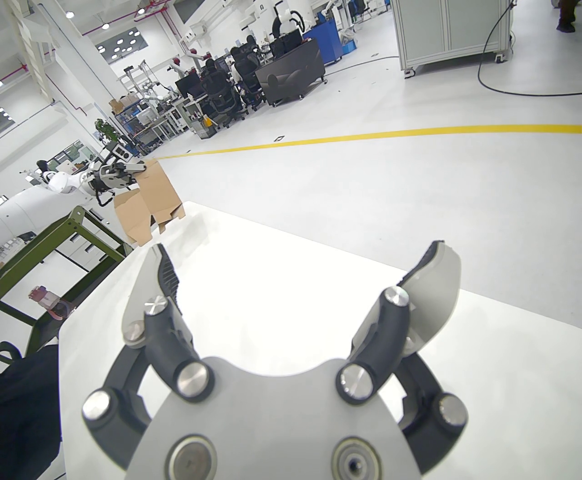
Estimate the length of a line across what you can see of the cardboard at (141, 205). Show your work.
Real size ~ 16.8 cm
Opposite edges: (119, 219), (172, 187)
Size in pixels = sqrt((172 - 119)**2 + (219 - 187)**2) = 62 px
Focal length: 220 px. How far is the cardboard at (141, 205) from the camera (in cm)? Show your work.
Distance from the camera = focal length * real size / size in pixels = 220 * 16.8 / 62 = 59.6 cm
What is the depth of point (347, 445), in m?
0.045
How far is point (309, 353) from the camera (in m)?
0.287
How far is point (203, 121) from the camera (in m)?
3.918
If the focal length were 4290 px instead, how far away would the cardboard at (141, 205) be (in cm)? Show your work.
Distance from the camera = focal length * real size / size in pixels = 4290 * 16.8 / 62 = 1162.5 cm
